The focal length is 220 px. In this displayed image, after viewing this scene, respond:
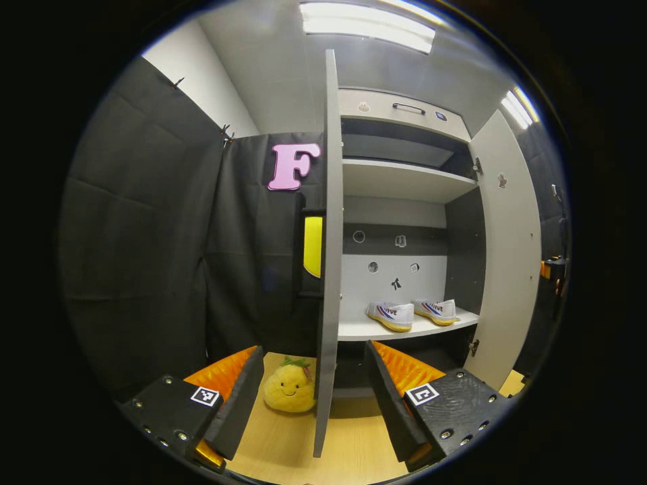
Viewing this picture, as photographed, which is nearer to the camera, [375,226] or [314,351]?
[375,226]

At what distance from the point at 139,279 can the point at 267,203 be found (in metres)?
0.808

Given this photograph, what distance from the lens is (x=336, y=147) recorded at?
0.251m

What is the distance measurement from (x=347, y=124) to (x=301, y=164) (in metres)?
0.671

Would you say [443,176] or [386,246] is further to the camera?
[386,246]

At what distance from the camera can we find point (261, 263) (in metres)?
1.080

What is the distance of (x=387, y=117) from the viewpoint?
1.630 feet

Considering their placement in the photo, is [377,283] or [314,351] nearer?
[377,283]

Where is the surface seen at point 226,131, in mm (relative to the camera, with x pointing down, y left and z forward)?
(-991, 741, 1329)

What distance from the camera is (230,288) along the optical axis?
106.4 cm

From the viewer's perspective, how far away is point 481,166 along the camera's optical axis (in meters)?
0.501

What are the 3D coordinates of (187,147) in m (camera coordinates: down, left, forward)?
(-0.651, 0.802, 0.974)

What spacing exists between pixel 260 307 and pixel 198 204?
0.760 metres

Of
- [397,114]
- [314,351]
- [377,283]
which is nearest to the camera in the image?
[397,114]

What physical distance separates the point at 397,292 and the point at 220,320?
954mm

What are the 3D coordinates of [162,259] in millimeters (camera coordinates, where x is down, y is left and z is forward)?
(89, 776, 824)

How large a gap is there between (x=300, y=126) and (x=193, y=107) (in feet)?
6.231

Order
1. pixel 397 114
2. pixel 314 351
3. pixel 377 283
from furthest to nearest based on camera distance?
pixel 314 351
pixel 377 283
pixel 397 114

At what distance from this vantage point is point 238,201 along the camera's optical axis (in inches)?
45.20

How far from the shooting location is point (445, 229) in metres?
0.725

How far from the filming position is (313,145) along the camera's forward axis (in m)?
1.190

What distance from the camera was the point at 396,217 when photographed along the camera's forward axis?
0.720 metres

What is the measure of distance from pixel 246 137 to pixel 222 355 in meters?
1.608
